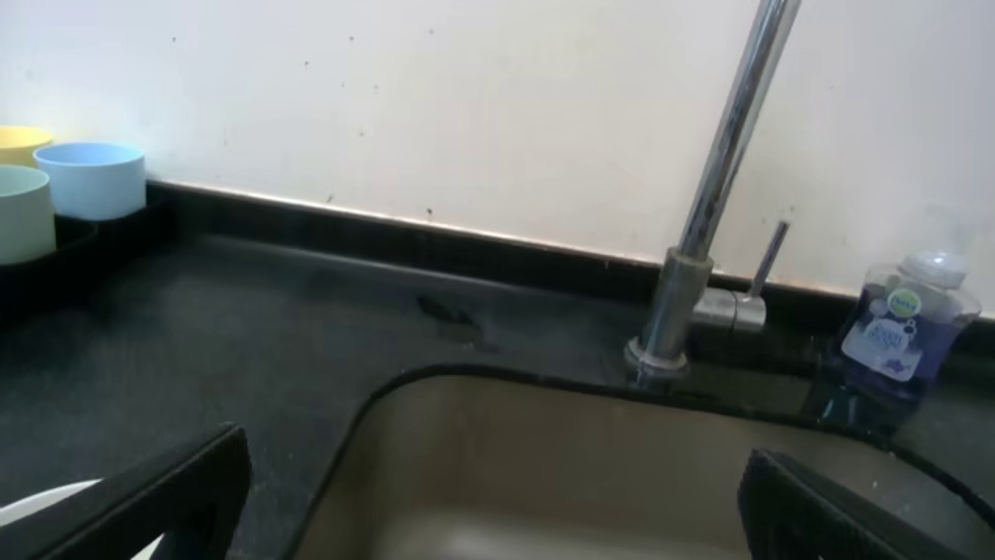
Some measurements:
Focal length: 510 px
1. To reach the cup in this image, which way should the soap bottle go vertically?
Up
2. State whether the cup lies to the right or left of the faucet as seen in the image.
Left
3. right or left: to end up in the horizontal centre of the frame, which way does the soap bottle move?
Left
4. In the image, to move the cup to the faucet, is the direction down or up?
Down
